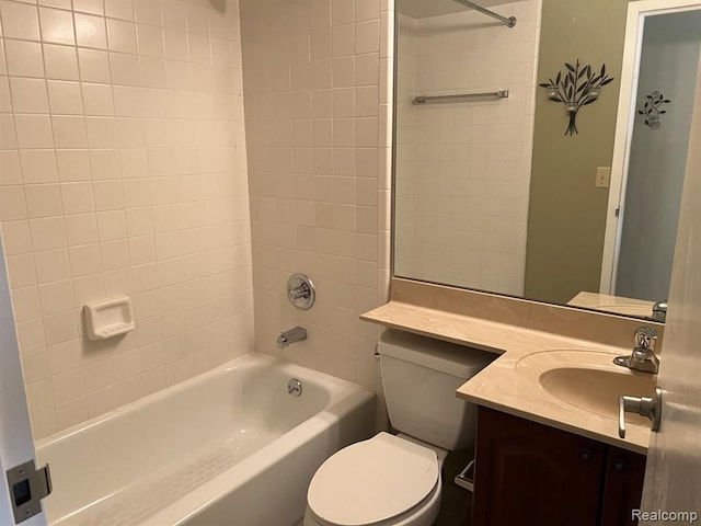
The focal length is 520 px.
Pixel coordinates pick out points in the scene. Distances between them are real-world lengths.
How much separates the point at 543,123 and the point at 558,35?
0.29 m

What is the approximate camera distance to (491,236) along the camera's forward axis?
2.14 metres

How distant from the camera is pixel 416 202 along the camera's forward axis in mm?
2152

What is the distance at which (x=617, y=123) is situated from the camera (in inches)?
66.9

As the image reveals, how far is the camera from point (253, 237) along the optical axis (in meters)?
2.42

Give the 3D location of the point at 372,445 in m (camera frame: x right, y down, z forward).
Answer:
(0.08, 0.61, 1.76)

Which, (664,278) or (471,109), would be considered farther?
(471,109)

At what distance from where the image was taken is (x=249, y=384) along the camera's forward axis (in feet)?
7.92

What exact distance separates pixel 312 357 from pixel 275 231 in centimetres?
59

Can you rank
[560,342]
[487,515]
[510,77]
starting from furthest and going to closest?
[510,77] > [560,342] > [487,515]

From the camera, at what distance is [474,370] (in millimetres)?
1659

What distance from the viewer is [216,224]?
2.27m

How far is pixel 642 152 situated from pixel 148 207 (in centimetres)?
175

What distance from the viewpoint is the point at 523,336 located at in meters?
1.69

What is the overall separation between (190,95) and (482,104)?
1188 millimetres

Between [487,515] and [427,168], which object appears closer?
[487,515]

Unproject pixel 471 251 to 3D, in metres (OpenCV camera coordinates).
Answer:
(0.49, -0.05, 2.13)

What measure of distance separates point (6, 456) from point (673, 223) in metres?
1.80

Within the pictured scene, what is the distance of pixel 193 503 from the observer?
1494 mm

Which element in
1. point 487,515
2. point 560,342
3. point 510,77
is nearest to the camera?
point 487,515

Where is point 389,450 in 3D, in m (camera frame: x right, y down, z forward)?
(0.13, 0.62, 1.73)

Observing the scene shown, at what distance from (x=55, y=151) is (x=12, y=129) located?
13 centimetres

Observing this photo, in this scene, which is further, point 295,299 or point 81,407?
point 295,299
